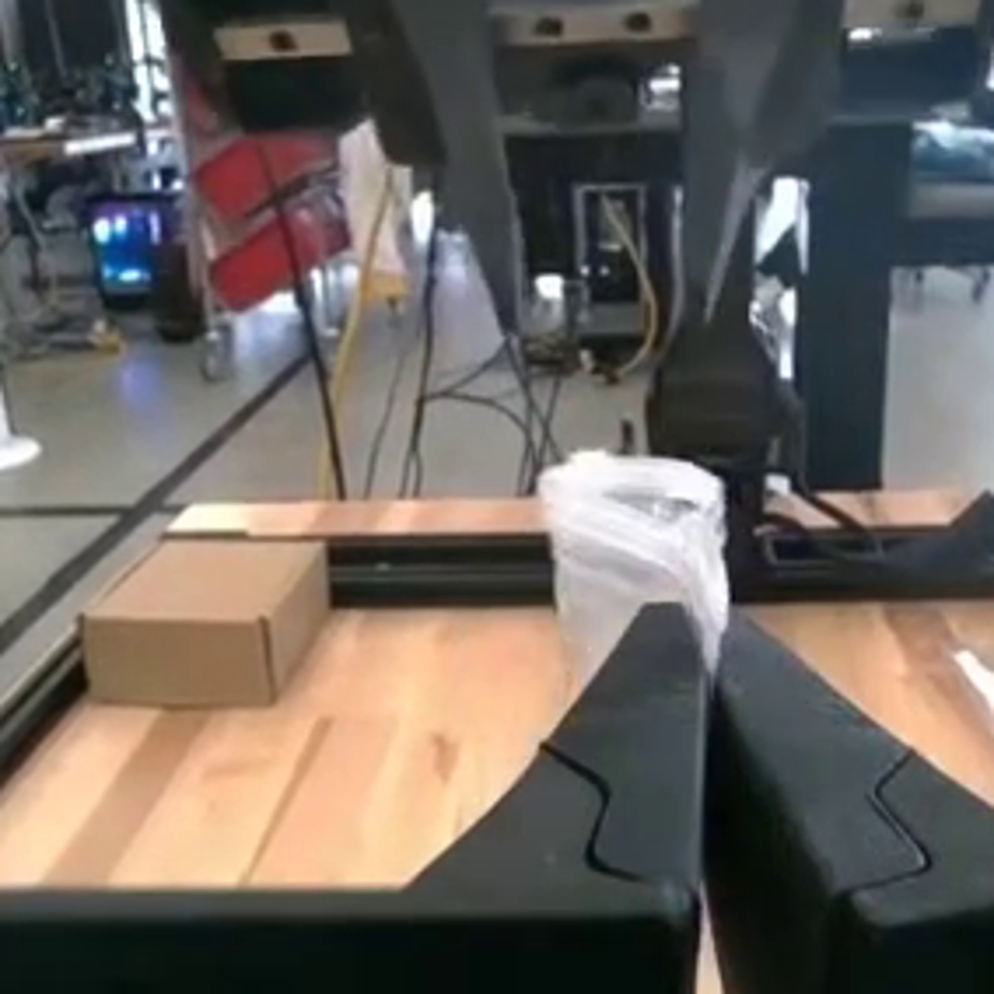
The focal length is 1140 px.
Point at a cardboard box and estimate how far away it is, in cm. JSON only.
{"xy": [204, 624], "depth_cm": 59.6}
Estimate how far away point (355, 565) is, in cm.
73.8
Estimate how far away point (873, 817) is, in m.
0.065
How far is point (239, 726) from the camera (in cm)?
58.9
